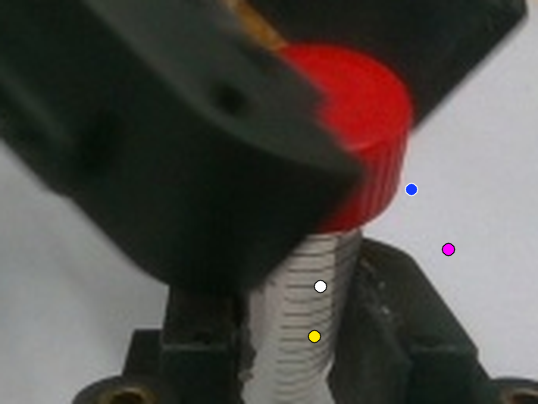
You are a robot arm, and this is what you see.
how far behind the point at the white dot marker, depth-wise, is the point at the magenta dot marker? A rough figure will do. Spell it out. Two hundred eleven millimetres
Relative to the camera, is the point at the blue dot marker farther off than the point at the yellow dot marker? Yes
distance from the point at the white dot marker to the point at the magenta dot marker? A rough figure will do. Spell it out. Two hundred twenty-three millimetres
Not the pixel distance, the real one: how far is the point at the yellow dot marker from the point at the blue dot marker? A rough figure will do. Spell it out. Two hundred thirty-eight millimetres
